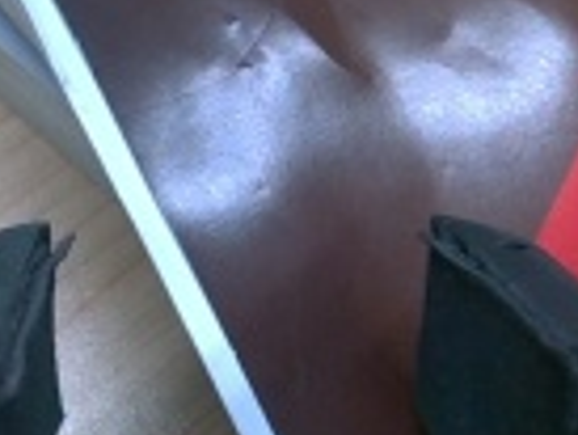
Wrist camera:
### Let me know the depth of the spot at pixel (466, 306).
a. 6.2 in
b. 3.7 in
b

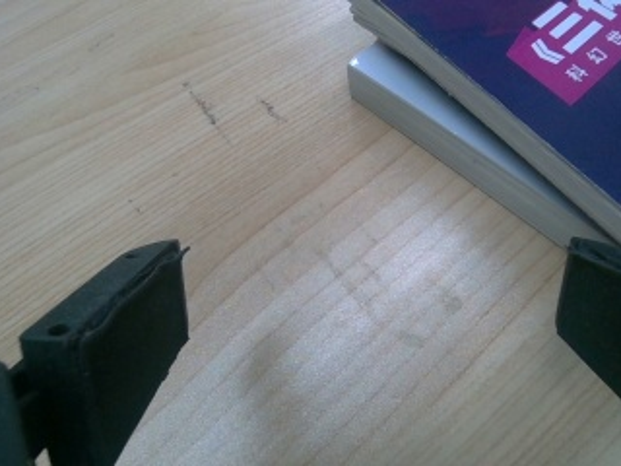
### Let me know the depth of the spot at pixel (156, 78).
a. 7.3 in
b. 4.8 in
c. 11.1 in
a

